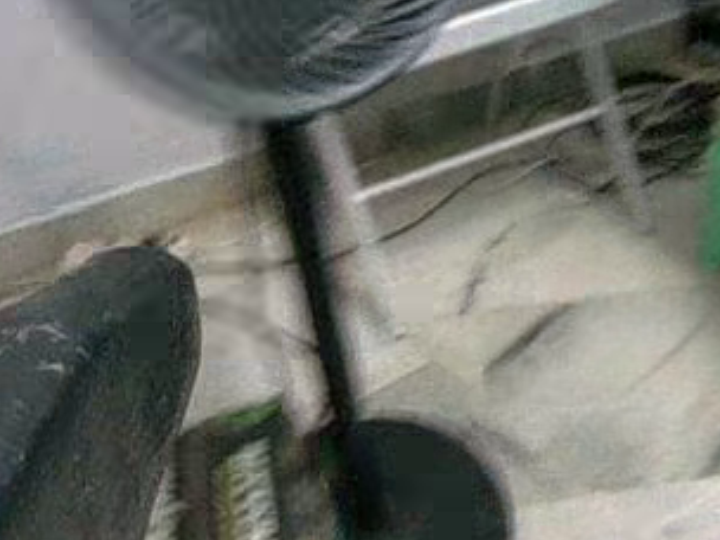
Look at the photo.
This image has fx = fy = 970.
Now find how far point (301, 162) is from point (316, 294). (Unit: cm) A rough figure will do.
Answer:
It's about 13cm.
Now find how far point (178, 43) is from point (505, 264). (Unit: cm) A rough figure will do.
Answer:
It's about 81cm.
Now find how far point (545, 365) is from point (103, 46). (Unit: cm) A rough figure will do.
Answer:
It's about 74cm.
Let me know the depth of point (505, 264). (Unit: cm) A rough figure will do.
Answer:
About 127cm.
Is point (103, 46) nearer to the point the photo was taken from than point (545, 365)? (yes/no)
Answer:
Yes
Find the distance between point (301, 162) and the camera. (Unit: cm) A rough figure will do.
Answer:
73cm from the camera.
